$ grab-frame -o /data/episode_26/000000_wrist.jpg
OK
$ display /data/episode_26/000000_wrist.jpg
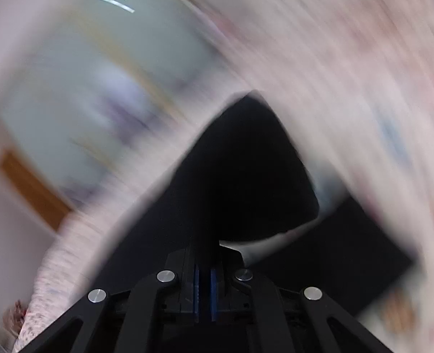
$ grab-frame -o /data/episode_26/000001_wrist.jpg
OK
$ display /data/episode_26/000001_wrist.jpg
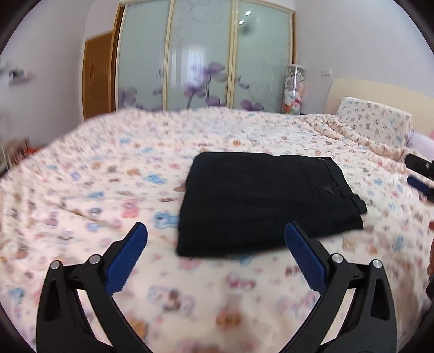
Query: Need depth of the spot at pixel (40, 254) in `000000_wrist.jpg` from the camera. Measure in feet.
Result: The estimated depth of the spot at pixel (40, 254) in `000000_wrist.jpg` from the camera is 8 ft.
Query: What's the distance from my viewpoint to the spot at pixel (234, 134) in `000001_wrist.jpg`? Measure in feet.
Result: The estimated depth of the spot at pixel (234, 134) in `000001_wrist.jpg` from the camera is 2 ft.
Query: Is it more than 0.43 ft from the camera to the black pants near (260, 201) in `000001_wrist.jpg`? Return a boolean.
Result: True
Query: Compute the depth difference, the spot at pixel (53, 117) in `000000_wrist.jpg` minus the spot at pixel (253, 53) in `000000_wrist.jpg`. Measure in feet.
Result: Subtracting the depth of the spot at pixel (253, 53) in `000000_wrist.jpg` from that of the spot at pixel (53, 117) in `000000_wrist.jpg` gives 3 ft.
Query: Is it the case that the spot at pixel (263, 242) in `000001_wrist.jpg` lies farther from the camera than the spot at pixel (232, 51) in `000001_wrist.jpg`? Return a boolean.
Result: False
